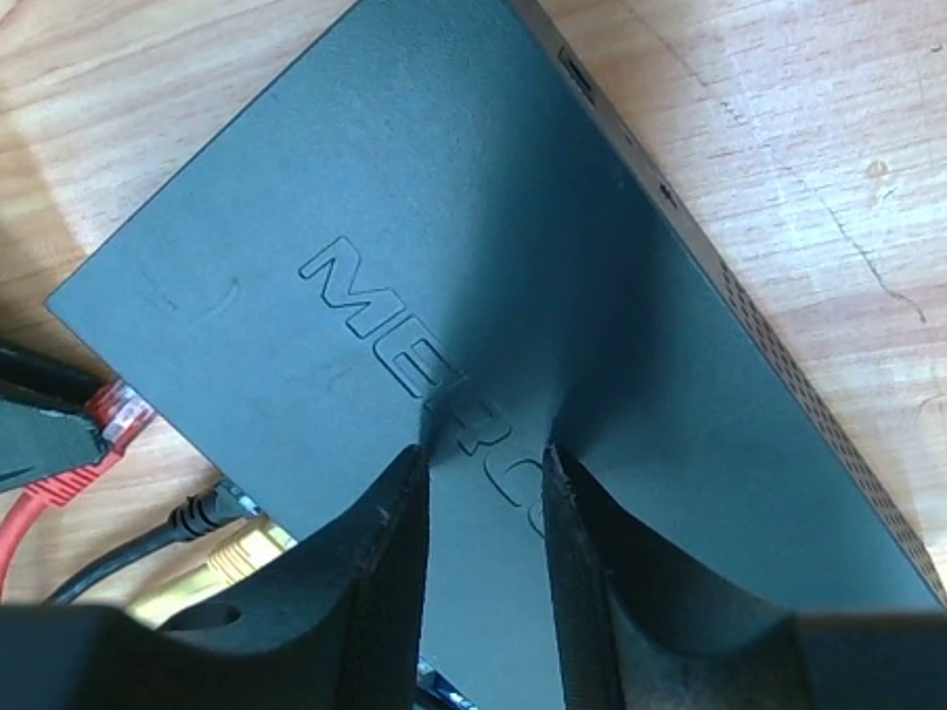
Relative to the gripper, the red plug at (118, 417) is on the left.
